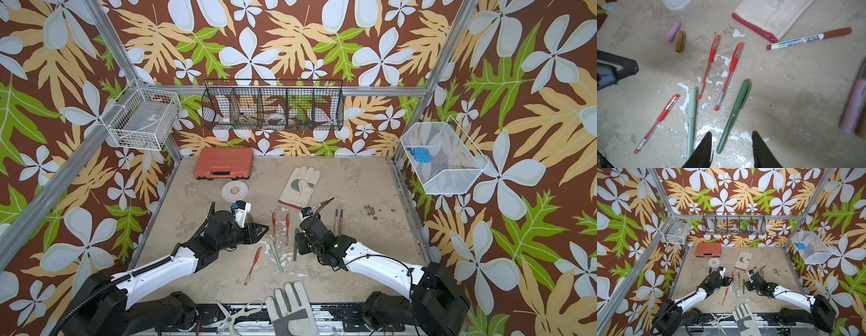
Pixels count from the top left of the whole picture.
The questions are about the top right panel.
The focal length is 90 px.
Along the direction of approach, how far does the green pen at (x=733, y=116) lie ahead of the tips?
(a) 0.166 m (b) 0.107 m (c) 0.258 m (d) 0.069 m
d
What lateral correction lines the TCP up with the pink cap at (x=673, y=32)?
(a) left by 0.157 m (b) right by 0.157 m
a
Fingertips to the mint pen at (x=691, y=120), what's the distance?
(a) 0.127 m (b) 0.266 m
a
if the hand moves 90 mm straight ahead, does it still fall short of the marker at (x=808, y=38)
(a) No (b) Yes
b
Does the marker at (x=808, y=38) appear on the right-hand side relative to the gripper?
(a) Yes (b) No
a
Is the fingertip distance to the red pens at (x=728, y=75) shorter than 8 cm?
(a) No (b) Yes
a
